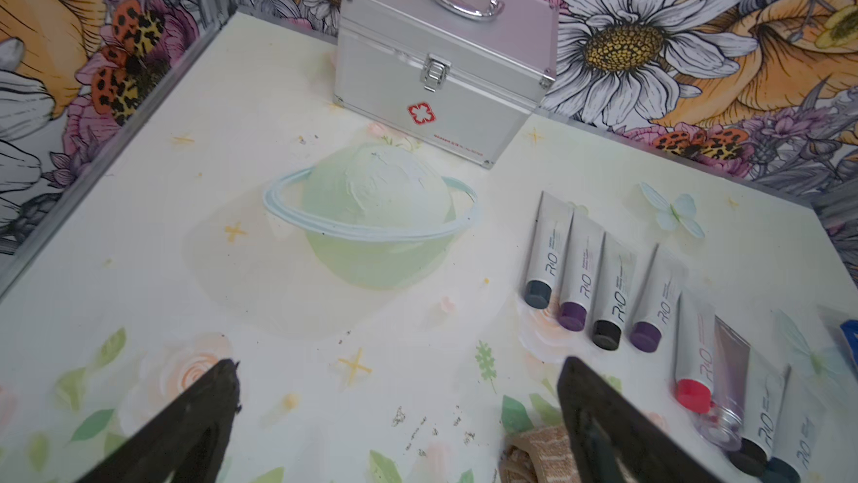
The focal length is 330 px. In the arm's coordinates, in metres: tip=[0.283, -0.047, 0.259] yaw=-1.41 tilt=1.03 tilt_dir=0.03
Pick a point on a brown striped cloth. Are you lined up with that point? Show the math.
Brown striped cloth: at (537, 461)
Where the gripper would land, going straight down: (352, 401)
Offset right in the picture ≈ 0.158 m
Offset up in the picture ≈ -0.043 m
Picture right, in the arm's axes = (cos(yaw), sin(yaw)) = (cos(-1.41), sin(-1.41)) = (0.160, -0.987)
Picture up, in the arm's axes = (-sin(yaw), cos(yaw)) = (0.987, 0.160)
Move = offset right * picture right + offset up * picture up = 0.158 * (0.160, -0.987) + (-0.043) * (0.987, 0.160) = (-0.017, -0.163) m
Goal = tip + move = (0.283, -0.047) + (-0.017, -0.163) = (0.266, -0.210) m
Length of the move = sqrt((-0.017)^2 + (-0.163)^2) = 0.164 m
Lined up (within 0.02 m)? 0.164 >= 0.02, so no
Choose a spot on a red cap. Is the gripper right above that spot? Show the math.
Red cap: at (692, 394)
Where the gripper would land, going straight down: (352, 401)
Offset right in the picture ≈ 0.364 m
Offset up in the picture ≈ 0.005 m
Picture right, in the arm's axes = (cos(yaw), sin(yaw)) = (cos(-1.41), sin(-1.41)) = (0.160, -0.987)
Picture up, in the arm's axes = (-sin(yaw), cos(yaw)) = (0.987, 0.160)
Move = offset right * picture right + offset up * picture up = 0.364 * (0.160, -0.987) + 0.005 * (0.987, 0.160) = (0.063, -0.358) m
Goal = tip + move = (0.283, -0.047) + (0.063, -0.358) = (0.346, -0.405) m
Length of the move = sqrt(0.063^2 + (-0.358)^2) = 0.364 m
Lined up (within 0.02 m)? 0.364 >= 0.02, so no
